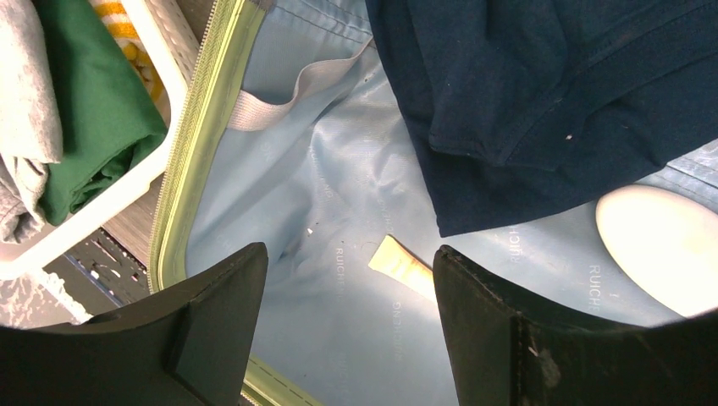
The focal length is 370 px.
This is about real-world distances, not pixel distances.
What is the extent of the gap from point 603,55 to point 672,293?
138mm

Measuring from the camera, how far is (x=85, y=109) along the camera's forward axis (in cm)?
22.9

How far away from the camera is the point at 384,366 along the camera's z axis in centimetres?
26.1

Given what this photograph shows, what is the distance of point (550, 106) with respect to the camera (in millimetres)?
188

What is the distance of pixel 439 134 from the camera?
0.22 m

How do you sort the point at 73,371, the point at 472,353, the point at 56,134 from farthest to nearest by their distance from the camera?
the point at 56,134
the point at 472,353
the point at 73,371

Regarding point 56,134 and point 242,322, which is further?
point 56,134

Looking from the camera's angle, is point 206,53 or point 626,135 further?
point 626,135

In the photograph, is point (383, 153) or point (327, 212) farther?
point (327, 212)

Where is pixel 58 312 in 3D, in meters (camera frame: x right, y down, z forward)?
(-0.362, 0.128, 0.443)

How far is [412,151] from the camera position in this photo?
0.25m

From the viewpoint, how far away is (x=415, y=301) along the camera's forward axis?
0.934 ft

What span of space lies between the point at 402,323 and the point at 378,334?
21 mm

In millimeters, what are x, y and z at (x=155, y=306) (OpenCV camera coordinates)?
(-45, 23, 83)

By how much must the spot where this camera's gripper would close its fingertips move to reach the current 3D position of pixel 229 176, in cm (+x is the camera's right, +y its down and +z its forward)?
(-7.4, -3.7, 7.5)

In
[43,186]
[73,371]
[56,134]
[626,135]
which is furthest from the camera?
[43,186]

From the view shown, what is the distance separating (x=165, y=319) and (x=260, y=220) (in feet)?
0.65

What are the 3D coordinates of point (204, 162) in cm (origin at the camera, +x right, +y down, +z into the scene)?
(-8.3, -2.5, 20.3)

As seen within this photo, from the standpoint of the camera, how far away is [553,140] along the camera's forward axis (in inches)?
7.54

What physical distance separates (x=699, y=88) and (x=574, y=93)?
0.185ft

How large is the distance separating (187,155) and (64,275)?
0.36 meters

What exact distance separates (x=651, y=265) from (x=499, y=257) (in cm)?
8.2

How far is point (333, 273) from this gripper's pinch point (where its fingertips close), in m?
0.16

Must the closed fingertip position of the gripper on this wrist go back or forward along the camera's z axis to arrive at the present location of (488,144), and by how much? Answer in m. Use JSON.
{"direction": "forward", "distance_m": 0.057}

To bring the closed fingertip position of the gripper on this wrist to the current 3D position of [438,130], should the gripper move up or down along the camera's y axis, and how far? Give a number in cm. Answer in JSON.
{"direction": "up", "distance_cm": 6.5}

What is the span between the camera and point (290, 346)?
0.801 ft

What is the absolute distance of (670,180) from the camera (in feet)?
0.73
